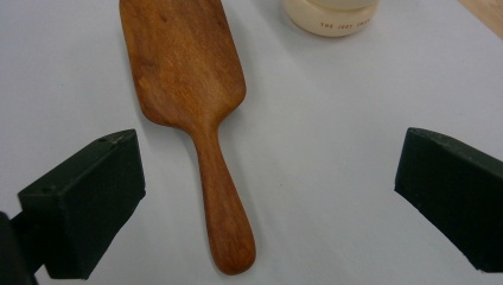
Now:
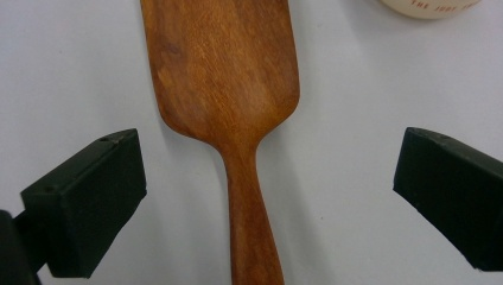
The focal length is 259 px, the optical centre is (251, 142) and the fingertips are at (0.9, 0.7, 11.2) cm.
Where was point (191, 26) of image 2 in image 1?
[161, 47]
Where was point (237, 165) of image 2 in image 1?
[203, 140]
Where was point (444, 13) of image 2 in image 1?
[346, 30]
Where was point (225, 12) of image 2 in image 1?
[185, 36]
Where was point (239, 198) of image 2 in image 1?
[207, 166]
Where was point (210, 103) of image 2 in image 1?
[178, 96]
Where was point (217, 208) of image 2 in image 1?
[192, 187]
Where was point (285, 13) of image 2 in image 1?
[228, 35]
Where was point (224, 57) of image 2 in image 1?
[186, 64]
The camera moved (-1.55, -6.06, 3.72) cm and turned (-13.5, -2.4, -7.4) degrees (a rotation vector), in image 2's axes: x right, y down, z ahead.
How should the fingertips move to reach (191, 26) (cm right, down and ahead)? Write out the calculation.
Same point in image 1: (161, 47)
Lens distortion: small
Corrected for the turn = (161, 47) rotated by (13.5, 2.4, 7.4) degrees = (181, -40)
Shift in y = -40 − 26 = -66 px
Pixels from centre = -40 − 142 = -182 px
Depth = (focal length × move down − pixels from centre × move ahead) ÷ shift = (259 × (-6.06) − (-182) × 3.72) ÷ (-66) = (-1569.54 − (-677.04)) ÷ (-66) = -892.5 ÷ (-66) = 13.5 cm
Right of the camera = (x − centre x) × depth ÷ focal length = (191 − 251) × 13.5 ÷ 259 = -3.1 cm
Down from the camera = (y − centre y) × depth ÷ focal length = (26 − 142) × 13.5 ÷ 259 = -6.0 cm
Offset = (right, down, depth) − fingertips = (-3.1, -6.0, 13.5) − (0.9, 0.7, 11.2) = (-4.0, -6.7, 2.3) cm
If I closed now, would that point be between the fingertips? no
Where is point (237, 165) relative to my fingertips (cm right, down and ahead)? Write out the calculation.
Same point in image 1: (203, 140)
Lens distortion: small
Corrected for the turn = (203, 140) rotated by (13.5, 2.4, 7.4) degrees = (217, 72)
Shift in y = 72 − 165 = -93 px
Pixels from centre = 72 − 142 = -70 px
Depth = (focal length × move down − pixels from centre × move ahead) ÷ shift = (259 × (-6.06) − (-70) × 3.72) ÷ (-93) = (-1569.54 − (-260.4)) ÷ (-93) = -1309.14 ÷ (-93) = 14.1 cm
Right of the camera = (x − centre x) × depth ÷ focal length = (237 − 251) × 14.1 ÷ 259 = -0.8 cm
Down from the camera = (y − centre y) × depth ÷ focal length = (165 − 142) × 14.1 ÷ 259 = 1.3 cm
Offset = (right, down, depth) − fingertips = (-0.8, 1.3, 14.1) − (0.9, 0.7, 11.2) = (-1.7, 0.6, 2.9) cm
If I closed now, would that point be between the fingertips? no
